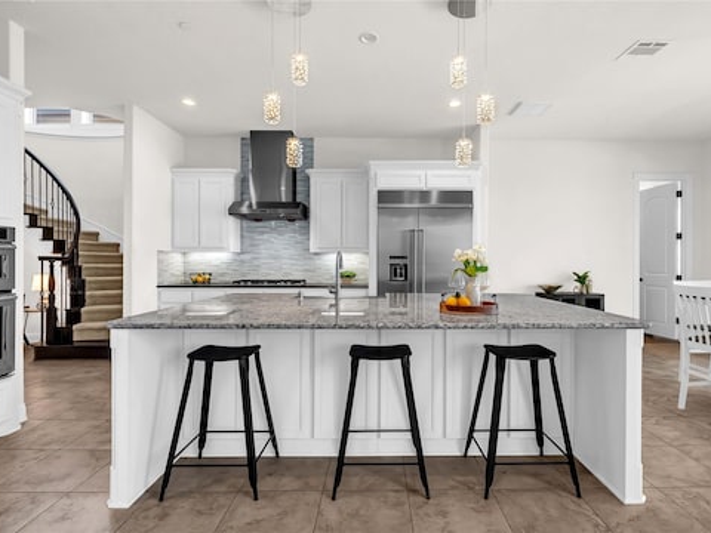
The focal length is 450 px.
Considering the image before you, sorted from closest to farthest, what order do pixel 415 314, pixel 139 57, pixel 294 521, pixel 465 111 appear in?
pixel 294 521
pixel 415 314
pixel 139 57
pixel 465 111

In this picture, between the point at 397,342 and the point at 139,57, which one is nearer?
the point at 397,342

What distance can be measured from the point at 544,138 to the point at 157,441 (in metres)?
5.69

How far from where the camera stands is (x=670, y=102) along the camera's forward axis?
4.56m

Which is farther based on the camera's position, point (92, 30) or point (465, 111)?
point (465, 111)

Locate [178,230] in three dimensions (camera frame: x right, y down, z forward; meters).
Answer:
(-2.28, -0.47, 6.00)

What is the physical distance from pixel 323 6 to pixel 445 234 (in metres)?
2.95

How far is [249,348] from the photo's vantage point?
2.40 metres

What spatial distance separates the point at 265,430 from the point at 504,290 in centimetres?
430

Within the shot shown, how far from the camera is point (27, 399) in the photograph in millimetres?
3996

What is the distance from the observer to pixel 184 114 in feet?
17.4

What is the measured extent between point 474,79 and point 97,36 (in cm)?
307

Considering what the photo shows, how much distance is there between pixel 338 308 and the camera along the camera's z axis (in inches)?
99.1

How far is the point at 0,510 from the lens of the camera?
7.35 feet

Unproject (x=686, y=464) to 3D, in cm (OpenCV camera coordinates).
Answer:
(194, 115, 253)

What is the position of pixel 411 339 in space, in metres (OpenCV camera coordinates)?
(0.33, 0.43, 2.65)

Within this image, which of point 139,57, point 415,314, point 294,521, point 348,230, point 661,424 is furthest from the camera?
point 348,230

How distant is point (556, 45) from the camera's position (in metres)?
3.39

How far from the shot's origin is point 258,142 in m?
5.70

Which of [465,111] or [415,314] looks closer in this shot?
[415,314]

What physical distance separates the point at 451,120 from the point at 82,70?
3697 millimetres

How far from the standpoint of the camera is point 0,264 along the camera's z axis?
302 centimetres

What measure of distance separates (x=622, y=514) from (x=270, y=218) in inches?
192
